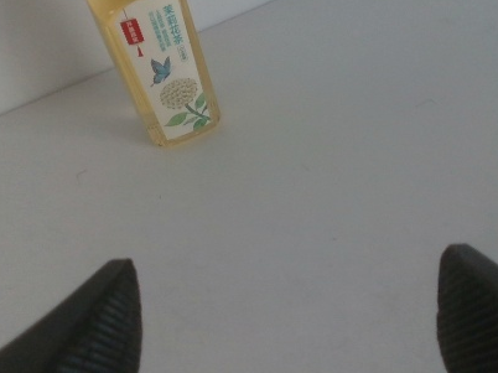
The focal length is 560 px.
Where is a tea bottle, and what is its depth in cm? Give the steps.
Pixel: (156, 45)
Edges: (104, 42), (191, 16)
Span in pixels = sqrt((191 - 104)^2 + (42 - 16)^2) = 91 px
Physical span ≈ 6.1 cm
Depth = focal length * physical span / span in pixels = 560 * 6.1 / 91 = 37.5 cm
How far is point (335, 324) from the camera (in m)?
0.32
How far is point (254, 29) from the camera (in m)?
0.56
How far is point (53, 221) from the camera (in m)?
0.41
